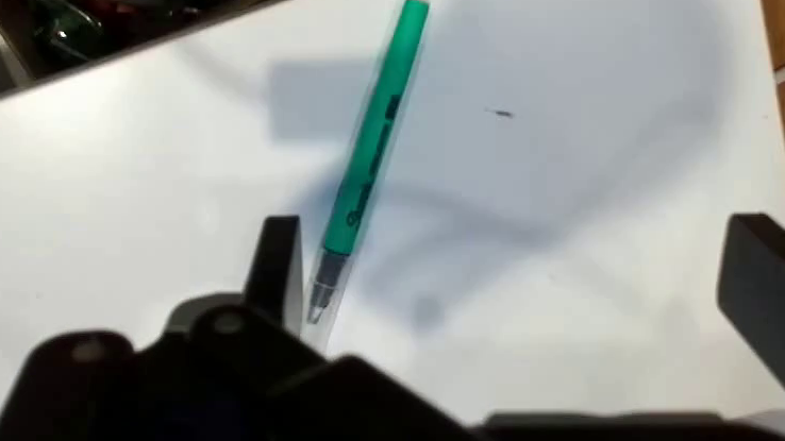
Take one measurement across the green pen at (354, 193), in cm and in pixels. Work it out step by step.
Real span ~ 12.4 cm
Edge pixels: (311, 323), (419, 0)
Span in the image = sqrt((419 - 311)**2 + (323 - 0)**2) = 341 px
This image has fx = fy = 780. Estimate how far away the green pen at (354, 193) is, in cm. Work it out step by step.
Distance from the camera = focal length * real span / span in the image = 780 * 12.4 / 341 = 28.4 cm
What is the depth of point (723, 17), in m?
0.293
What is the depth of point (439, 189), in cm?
28.9
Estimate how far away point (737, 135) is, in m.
0.305
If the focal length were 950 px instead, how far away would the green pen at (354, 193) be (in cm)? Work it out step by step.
Distance from the camera = focal length * real span / span in the image = 950 * 12.4 / 341 = 34.5 cm
